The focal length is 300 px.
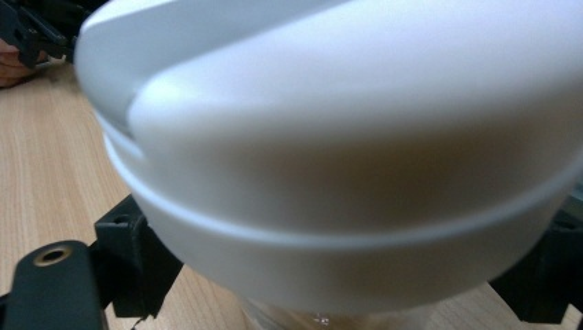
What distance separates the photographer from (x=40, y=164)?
0.213 meters

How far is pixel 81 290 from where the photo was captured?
0.170ft

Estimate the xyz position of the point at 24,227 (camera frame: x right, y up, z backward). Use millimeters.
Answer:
(-154, -36, -171)

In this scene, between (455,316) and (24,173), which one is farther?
(24,173)

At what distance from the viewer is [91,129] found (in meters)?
0.239

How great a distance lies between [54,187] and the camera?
0.633 ft

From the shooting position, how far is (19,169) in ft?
0.692

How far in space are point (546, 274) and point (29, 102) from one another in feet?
1.262

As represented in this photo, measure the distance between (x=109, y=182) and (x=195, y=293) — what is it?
106 millimetres

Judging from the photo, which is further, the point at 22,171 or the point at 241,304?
the point at 22,171

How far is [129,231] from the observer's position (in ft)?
0.203

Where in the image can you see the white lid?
[343,136]

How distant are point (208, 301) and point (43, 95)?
0.293m

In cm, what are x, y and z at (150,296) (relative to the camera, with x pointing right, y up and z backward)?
(-3.2, -3.0, -6.8)

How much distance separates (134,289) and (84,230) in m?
0.128

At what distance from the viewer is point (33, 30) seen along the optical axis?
0.849 ft

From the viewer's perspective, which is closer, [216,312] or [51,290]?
[51,290]

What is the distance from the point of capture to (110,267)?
0.065 meters
